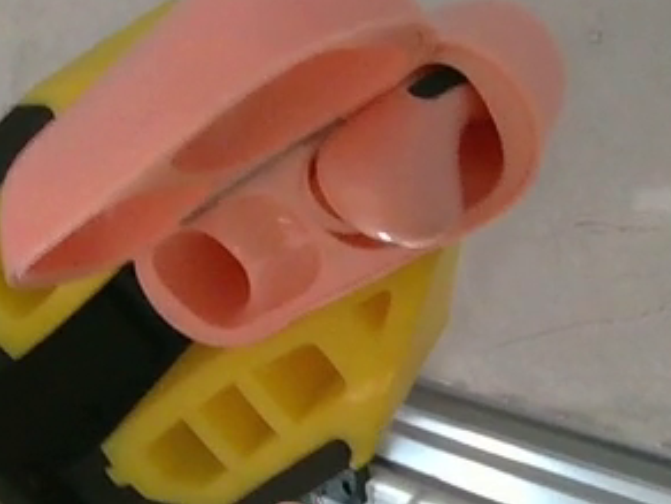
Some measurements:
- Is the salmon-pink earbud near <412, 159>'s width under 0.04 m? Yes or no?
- yes
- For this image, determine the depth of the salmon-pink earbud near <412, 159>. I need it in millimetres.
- Somewhere near 92 mm.
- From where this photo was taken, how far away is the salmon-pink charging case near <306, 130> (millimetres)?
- It's 98 mm away.
